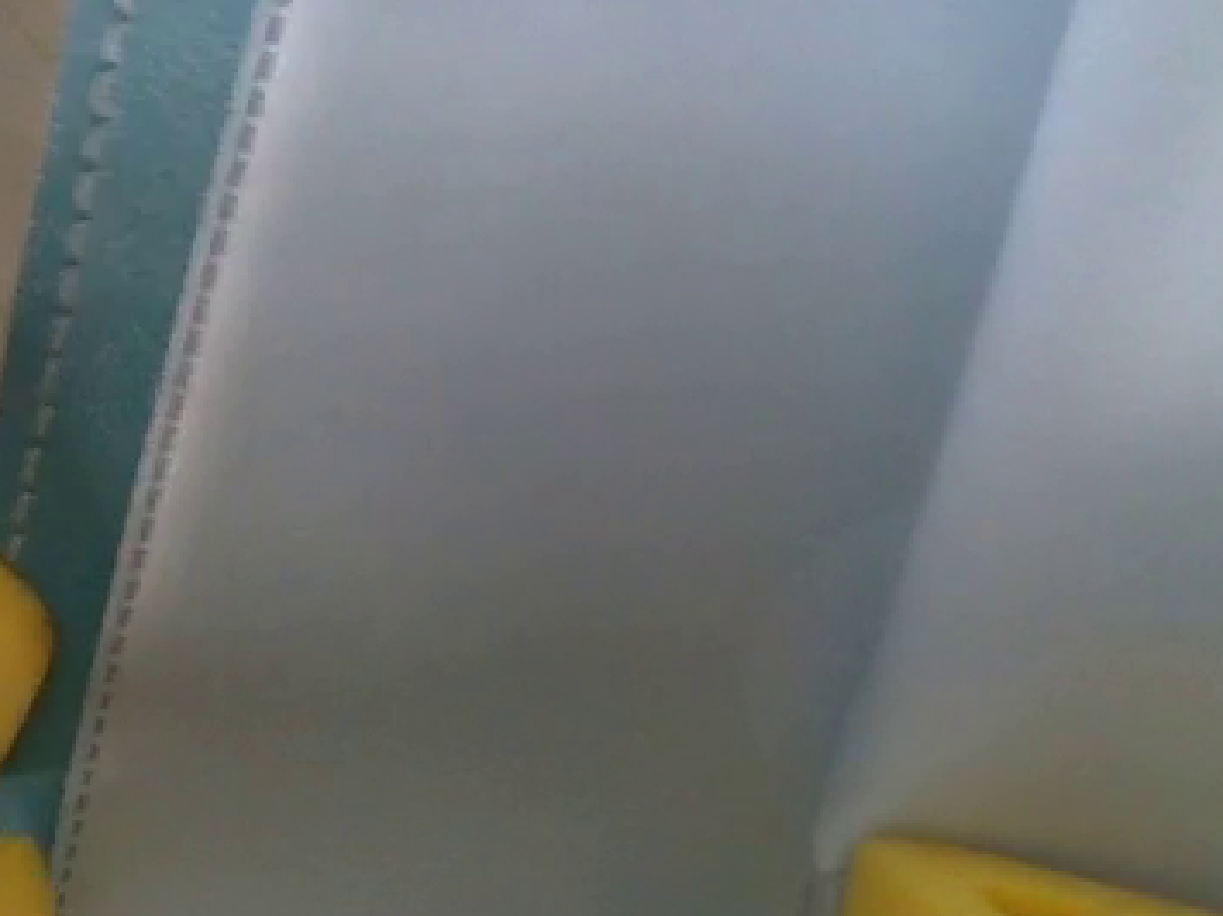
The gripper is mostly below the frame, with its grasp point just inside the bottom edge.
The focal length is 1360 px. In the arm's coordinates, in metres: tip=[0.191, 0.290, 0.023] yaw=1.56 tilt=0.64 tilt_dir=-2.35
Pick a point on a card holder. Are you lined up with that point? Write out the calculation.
Card holder: at (618, 414)
Going straight down, the gripper lands at: (457, 899)
Offset right in the image ≈ 0.012 m
Offset up in the image ≈ 0.033 m
Image right, in the arm's axes = (cos(yaw), sin(yaw)) = (cos(1.56), sin(1.56)) = (0.011, 1.000)
Image up, in the arm's axes = (-sin(yaw), cos(yaw)) = (-1.000, 0.011)
Move = offset right * image right + offset up * image up = 0.012 * (0.011, 1.000) + 0.033 * (-1.000, 0.011) = (-0.033, 0.012) m
Target = tip + move = (0.191, 0.290) + (-0.033, 0.012) = (0.158, 0.302) m
Length of the move = sqrt((-0.033)^2 + 0.012^2) = 0.035 m
Lined up (within 0.02 m)? 0.035 >= 0.02, so no
